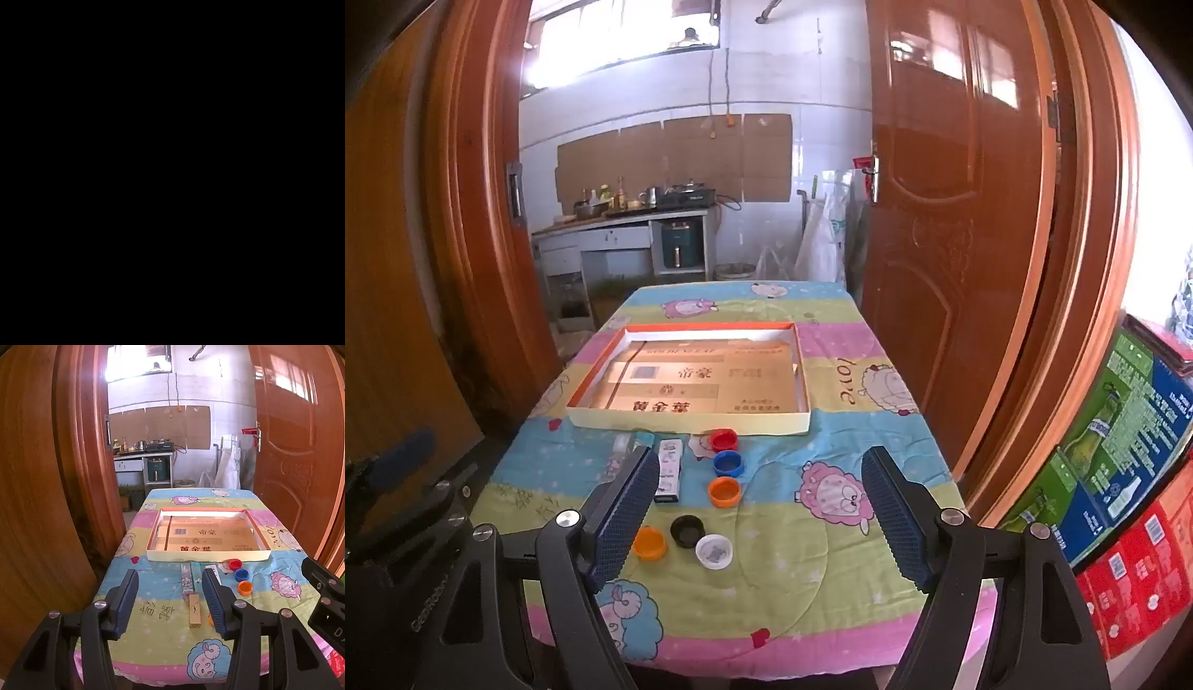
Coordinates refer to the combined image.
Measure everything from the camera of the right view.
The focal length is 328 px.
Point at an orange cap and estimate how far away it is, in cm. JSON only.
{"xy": [725, 491], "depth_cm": 29.8}
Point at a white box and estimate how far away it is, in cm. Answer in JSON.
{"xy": [670, 469], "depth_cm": 31.3}
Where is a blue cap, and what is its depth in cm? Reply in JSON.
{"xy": [729, 465], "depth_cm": 32.8}
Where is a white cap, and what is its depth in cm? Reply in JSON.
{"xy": [714, 551], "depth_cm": 24.3}
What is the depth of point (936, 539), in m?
0.066
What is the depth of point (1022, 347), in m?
0.492
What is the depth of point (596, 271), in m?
1.968
